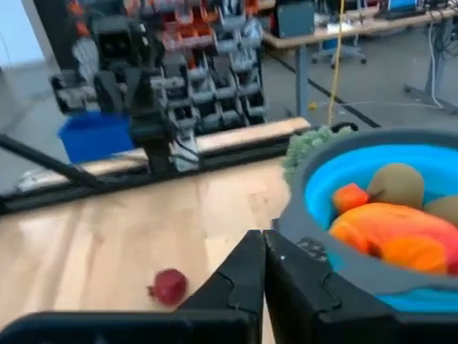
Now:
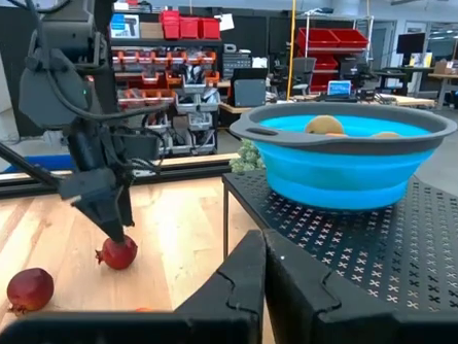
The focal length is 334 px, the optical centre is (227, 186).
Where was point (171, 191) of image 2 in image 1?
[218, 183]
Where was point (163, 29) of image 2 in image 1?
out of view
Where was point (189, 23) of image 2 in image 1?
out of view
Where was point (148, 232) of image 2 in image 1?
[197, 249]
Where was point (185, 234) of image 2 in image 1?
hidden
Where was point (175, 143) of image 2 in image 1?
[218, 86]
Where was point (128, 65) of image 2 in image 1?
[159, 5]
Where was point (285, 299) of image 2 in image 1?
on the gripper
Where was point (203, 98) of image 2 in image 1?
[244, 33]
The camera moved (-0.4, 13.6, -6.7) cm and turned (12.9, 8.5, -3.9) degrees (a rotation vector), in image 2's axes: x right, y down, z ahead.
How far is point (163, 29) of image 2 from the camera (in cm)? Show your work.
Same point in image 1: out of view, so can't triangulate
Depth by eye ≈ 213.2 cm
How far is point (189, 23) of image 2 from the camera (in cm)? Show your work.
Same point in image 1: out of view, so can't triangulate
Depth by eye ≈ 215.7 cm
